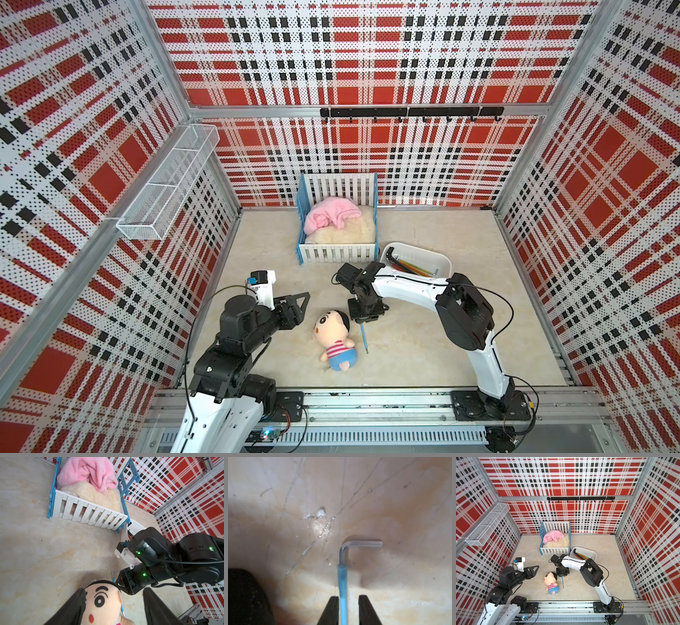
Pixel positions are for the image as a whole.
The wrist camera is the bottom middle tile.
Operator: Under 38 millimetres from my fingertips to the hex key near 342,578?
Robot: Yes
